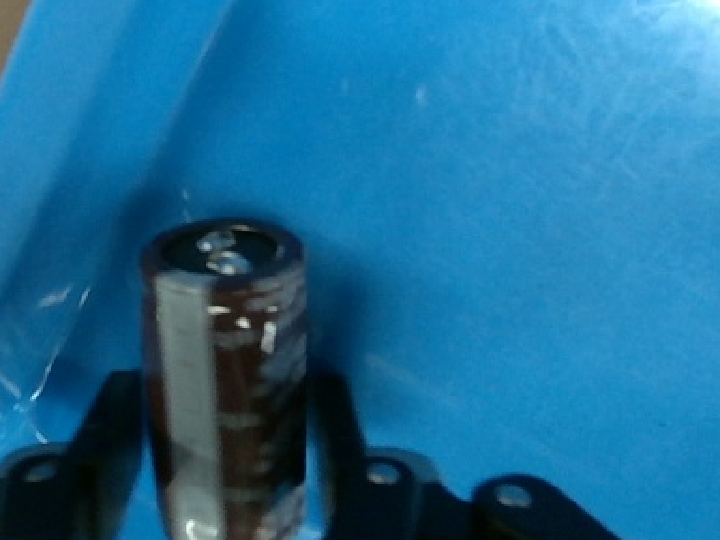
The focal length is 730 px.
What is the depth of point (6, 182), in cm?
11.5
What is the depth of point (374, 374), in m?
0.151
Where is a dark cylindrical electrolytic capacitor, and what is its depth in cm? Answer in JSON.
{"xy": [224, 282], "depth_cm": 11.9}
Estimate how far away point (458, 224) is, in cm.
13.9
